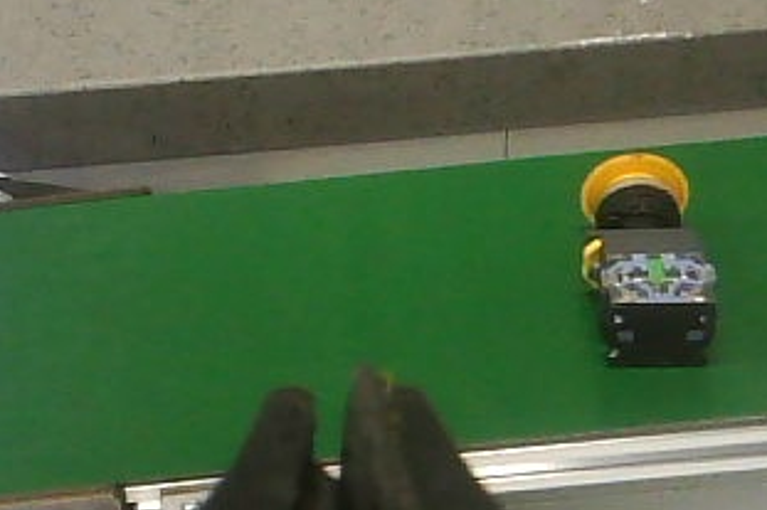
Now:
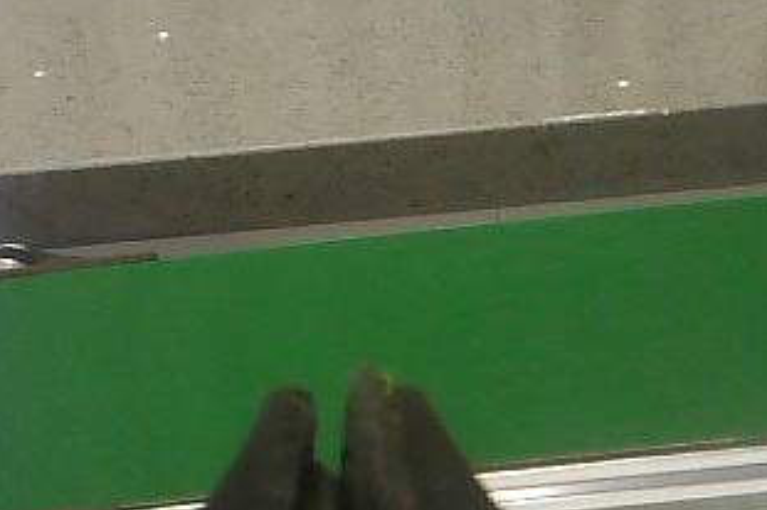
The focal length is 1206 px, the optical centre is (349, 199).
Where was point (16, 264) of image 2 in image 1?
[1, 197]
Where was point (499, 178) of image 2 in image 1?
[509, 103]
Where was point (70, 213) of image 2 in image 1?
[58, 137]
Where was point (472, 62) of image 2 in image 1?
out of view
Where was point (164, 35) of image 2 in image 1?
out of view
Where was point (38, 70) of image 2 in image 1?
out of view
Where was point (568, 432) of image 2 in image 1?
[580, 407]
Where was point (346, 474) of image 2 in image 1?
on the gripper
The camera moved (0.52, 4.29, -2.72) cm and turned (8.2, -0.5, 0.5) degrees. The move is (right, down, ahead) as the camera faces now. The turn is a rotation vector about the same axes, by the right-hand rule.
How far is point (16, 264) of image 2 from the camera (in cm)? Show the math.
Same point in image 1: (1, 197)
Lens distortion: small
Without the rotation = (1, 197) rotated by (-8.2, 0.5, -0.5) degrees = (10, 374)
Shift in y = 374 − 264 = 110 px
Pixels from centre = 374 − 199 = 175 px
Depth = (focal length × move down − pixels from centre × move ahead) ÷ shift = (1206 × 4.29 − 175 × (-2.72)) ÷ 110 = (5173.74 − (-476)) ÷ 110 = 5649.74 ÷ 110 = 51.4 cm
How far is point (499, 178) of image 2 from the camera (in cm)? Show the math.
Same point in image 1: (509, 103)
Lens distortion: small
Without the rotation = (509, 103) rotated by (-8.2, 0.5, -0.5) degrees = (519, 274)
Shift in y = 274 − 178 = 96 px
Pixels from centre = 274 − 199 = 75 px
Depth = (focal length × move down − pixels from centre × move ahead) ÷ shift = (1206 × 4.29 − 75 × (-2.72)) ÷ 96 = (5173.74 − (-204)) ÷ 96 = 5377.74 ÷ 96 = 56.0 cm
